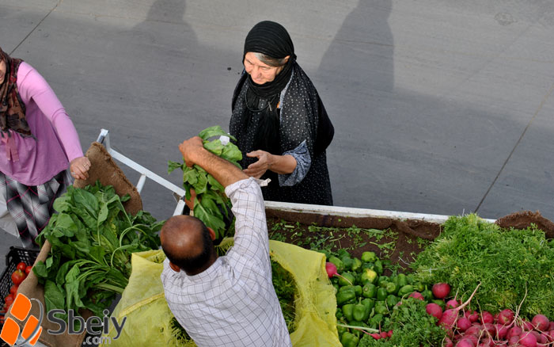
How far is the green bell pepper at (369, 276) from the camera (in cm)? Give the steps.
Edges: (361, 276), (377, 276)
True size ≈ 9.3 cm
Size in the image = 377 - 361 = 16 px
Focal length ≈ 500 px
Distance = focal length * true size / size in the image = 500 * 9.3 / 16 = 290.6 cm
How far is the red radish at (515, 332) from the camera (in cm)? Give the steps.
Edges: (506, 337), (522, 331)
True size ≈ 8.8 cm
Size in the image = sqrt((522 - 506)^2 + (337 - 331)^2) = 17 px
Distance = focal length * true size / size in the image = 500 * 8.8 / 17 = 258.8 cm
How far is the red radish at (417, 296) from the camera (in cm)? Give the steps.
Edges: (408, 295), (424, 299)
True size ≈ 8.6 cm
Size in the image = sqrt((424 - 408)^2 + (299 - 295)^2) = 16 px
Distance = focal length * true size / size in the image = 500 * 8.6 / 16 = 268.8 cm
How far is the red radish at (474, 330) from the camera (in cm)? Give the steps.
Edges: (465, 331), (481, 331)
True size ≈ 8.4 cm
Size in the image = 481 - 465 = 16 px
Distance = focal length * true size / size in the image = 500 * 8.4 / 16 = 262.5 cm
